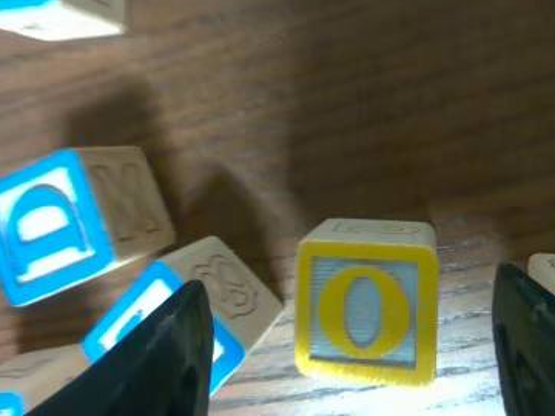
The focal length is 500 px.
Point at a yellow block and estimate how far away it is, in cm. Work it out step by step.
Location: (363, 364)
Endpoints: (297, 310), (437, 316)
Apparent span = sqrt((437 - 297)^2 + (316 - 310)^2) = 140 px
Physical span ≈ 2.9 cm
Distance = focal length * physical span / apparent span = 500 * 2.9 / 140 = 10.4 cm
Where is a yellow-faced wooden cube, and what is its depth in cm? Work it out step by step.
Location: (369, 268)
Endpoints: (296, 299), (437, 304)
Apparent span = sqrt((437 - 296)^2 + (304 - 299)^2) = 141 px
Physical span ≈ 3.0 cm
Distance = focal length * physical span / apparent span = 500 * 3.0 / 141 = 10.6 cm
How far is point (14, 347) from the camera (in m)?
0.154
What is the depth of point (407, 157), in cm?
13.4
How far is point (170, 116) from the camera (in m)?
0.146
